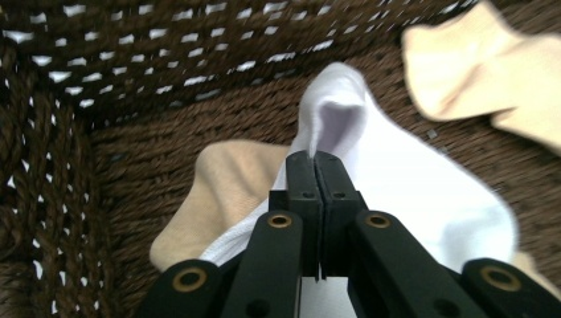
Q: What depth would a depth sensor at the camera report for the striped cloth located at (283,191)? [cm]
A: No striped cloth visible.
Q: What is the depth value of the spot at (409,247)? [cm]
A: 6.2 cm.
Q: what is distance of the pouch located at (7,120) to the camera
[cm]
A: No pouch in view.
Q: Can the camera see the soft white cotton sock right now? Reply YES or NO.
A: YES.
